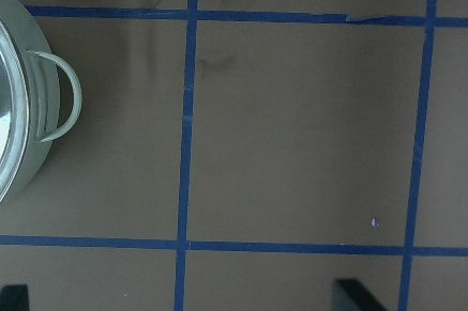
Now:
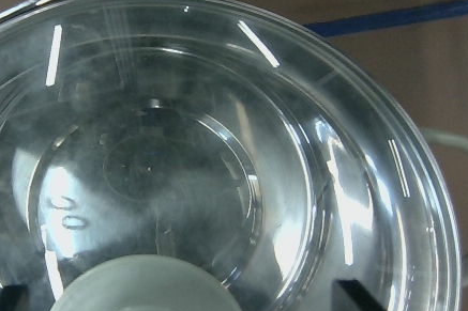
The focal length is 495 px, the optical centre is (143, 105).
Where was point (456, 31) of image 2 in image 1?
[150, 28]
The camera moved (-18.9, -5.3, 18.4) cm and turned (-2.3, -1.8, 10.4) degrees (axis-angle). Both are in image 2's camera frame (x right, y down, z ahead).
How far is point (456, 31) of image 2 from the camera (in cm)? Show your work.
Same point in image 1: (150, 28)
Lens distortion: small
Corrected for the turn = (150, 28) rotated by (2.3, 1.8, -10.4) degrees = (150, 6)
Shift in x = 150 − 456 = -306 px
Pixels from centre = 150 − 143 = 7 px
Depth = (focal length × move right − pixels from centre × move ahead) / shift = (495 × (-18.9) − 7 × 18.4) / (-306) = (-9355.5 − 128.8) / (-306) = -9484.3 / (-306) = 31.0 cm
